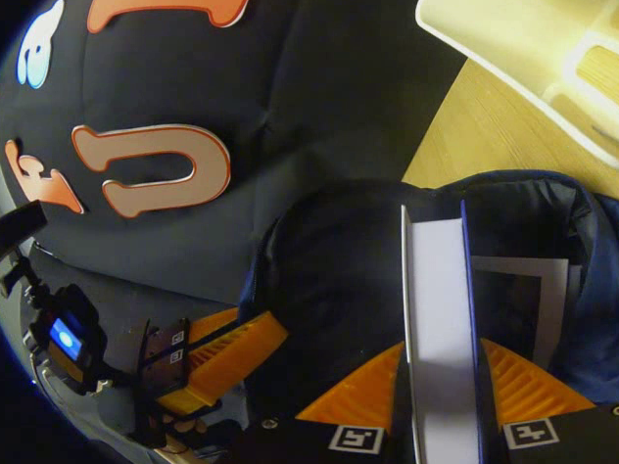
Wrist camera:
From where the picture was taken, the point at 431,421 is about one hundred ten millimetres away.
From the camera's viewpoint, the farther of the point at 247,38 and the point at 499,428 is the point at 247,38.
The point at 201,220 sits six hundred seventy-four millimetres from the camera.
The depth of the point at 402,84 is four hundred fifty-seven millimetres.
Behind the point at 421,409, at a greater camera distance, sits the point at 574,40, by sixty-one millimetres.
